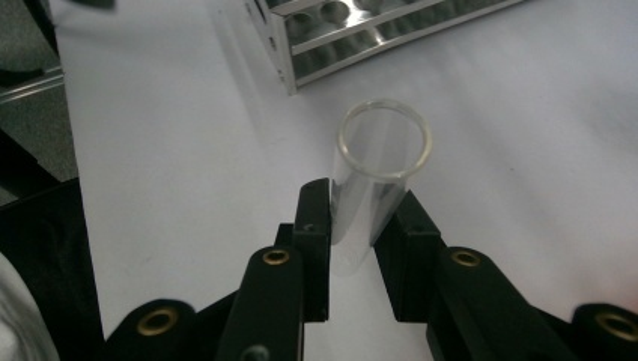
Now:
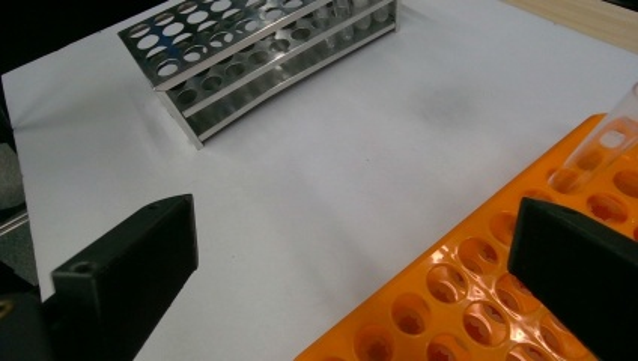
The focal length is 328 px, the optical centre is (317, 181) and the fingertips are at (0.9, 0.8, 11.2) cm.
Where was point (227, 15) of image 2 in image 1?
out of view
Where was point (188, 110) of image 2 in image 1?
[300, 45]
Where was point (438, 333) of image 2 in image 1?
out of view
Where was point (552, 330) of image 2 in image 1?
out of view
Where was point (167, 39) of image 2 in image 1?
out of view
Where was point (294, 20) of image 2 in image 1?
out of view
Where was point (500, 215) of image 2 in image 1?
out of view
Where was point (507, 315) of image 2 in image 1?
out of view
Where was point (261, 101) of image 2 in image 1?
[385, 49]
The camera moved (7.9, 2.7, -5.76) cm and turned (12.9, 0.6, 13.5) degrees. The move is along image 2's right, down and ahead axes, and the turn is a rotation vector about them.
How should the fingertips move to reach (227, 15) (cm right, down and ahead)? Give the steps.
Match in image 1: out of view, so can't triangulate
Depth: about 27.6 cm
Right of the camera = (x - centre x) * depth / focal length = (227 - 317) * 27.6 / 328 = -7.6 cm
Down from the camera = (y - centre y) * depth / focal length = (15 - 181) * 27.6 / 328 = -14.0 cm
From the fingertips = (right, down, depth) - fingertips = (-7.6, -14.0, 27.6) - (0.9, 0.8, 11.2) = (-8.5, -14.8, 16.4) cm
If I closed now, would that point be between the fingertips? no
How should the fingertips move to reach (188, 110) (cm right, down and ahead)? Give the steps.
Match in image 1: (300, 45)
Lens distortion: small
Without the rotation = (300, 45) rotated by (-12.9, -0.6, -13.5) degrees = (277, 132)
Disparity in x = 277 - 188 = 89 px
Pixels from centre = 277 - 317 = -40 px
Depth = (focal length * move right - pixels from centre * move ahead) / disparity = (328 * 7.9 - (-40) * (-5.76)) / 89 = (2591.2 - 230.4) / 89 = 2360.8 / 89 = 26.5 cm
Right of the camera = (x - centre x) * depth / focal length = (188 - 317) * 26.5 / 328 = -10.4 cm
Down from the camera = (y - centre y) * depth / focal length = (110 - 181) * 26.5 / 328 = -5.7 cm
From the fingertips = (right, down, depth) - fingertips = (-10.4, -5.7, 26.5) - (0.9, 0.8, 11.2) = (-11.3, -6.5, 15.3) cm
If I closed now, would that point be between the fingertips? no
